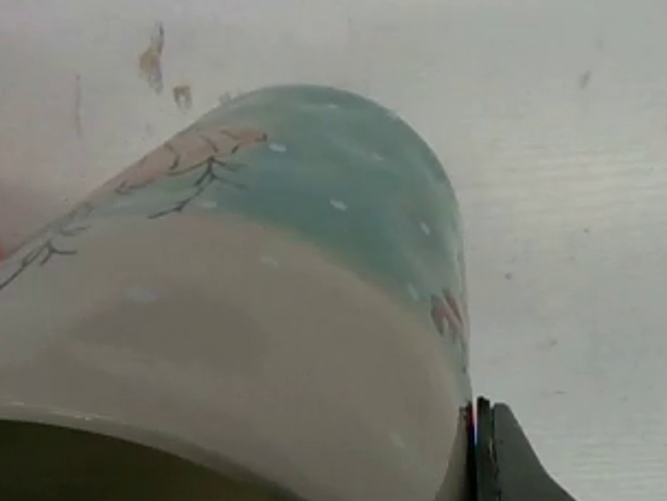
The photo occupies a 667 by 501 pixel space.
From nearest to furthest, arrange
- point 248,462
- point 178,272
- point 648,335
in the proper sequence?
point 248,462, point 178,272, point 648,335

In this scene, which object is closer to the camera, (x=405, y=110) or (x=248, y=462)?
(x=248, y=462)

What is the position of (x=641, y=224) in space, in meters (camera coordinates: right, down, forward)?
(0.106, -0.009, 0.283)

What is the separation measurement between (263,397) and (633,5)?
0.233m

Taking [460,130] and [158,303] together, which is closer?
[158,303]

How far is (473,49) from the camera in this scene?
0.940ft

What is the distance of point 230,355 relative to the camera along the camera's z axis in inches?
4.15

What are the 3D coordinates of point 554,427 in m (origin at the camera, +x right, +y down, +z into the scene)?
(0.076, 0.061, 0.286)

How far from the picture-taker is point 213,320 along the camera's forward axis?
0.360 feet

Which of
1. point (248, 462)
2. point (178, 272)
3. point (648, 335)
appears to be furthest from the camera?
point (648, 335)

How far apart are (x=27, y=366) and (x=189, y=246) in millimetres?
28

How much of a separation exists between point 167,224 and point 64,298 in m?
0.020

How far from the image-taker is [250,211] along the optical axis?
0.436 feet

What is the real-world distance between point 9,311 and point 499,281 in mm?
199

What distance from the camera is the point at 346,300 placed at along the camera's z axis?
0.124 m

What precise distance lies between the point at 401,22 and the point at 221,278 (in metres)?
0.193

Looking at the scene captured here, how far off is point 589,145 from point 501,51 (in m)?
0.043

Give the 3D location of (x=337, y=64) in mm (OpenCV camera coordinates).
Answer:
(2, -61, 290)

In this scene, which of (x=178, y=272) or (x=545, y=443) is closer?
(x=178, y=272)

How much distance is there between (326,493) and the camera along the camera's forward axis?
0.096 metres

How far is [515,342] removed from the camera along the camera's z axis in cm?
28.7

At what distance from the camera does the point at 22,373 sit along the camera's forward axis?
101 mm

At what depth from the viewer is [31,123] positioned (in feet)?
0.981
